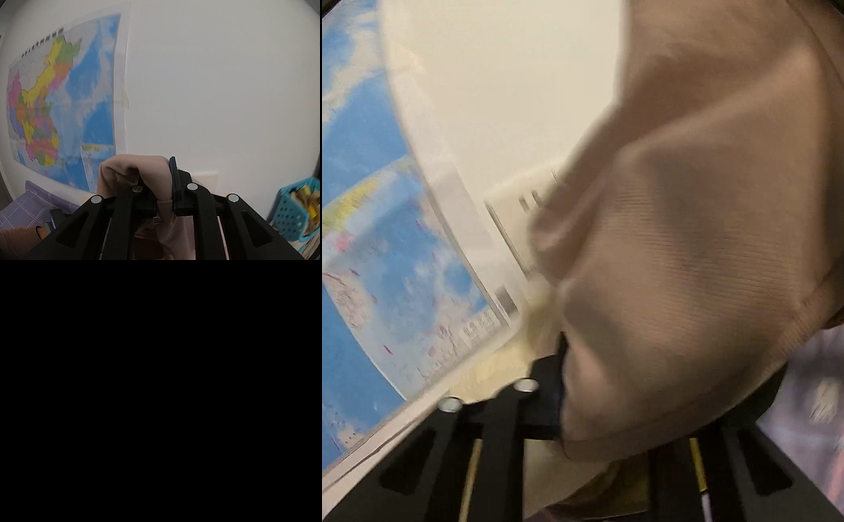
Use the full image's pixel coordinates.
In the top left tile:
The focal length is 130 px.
what depth is the wall map at <62, 104> at
1) 8.7 inches
2) 13.8 inches
3) 5.5 inches
4) 21.8 inches
Answer:
2
From where this photo was taken, how far away is pixel <107, 144>?
1) 14.5 inches
2) 31.8 inches
Answer:
1
Kindly provide the distance between the wall map at <62, 104> and pixel <79, 89>.
1) 1.9 inches
2) 3.6 inches
Answer:
2
Give the depth of pixel <254, 58> relative to the camera.
1) 5.6 inches
2) 11.2 inches
3) 1.4 inches
4) 2.8 inches
Answer:
2
Work out how far pixel <228, 139> is from pixel <48, 146>.
1) 23.7 inches
2) 16.2 inches
Answer:
1
Need depth of pixel <79, 89> from the camera.
1) 23.6 inches
2) 13.4 inches
Answer:
2
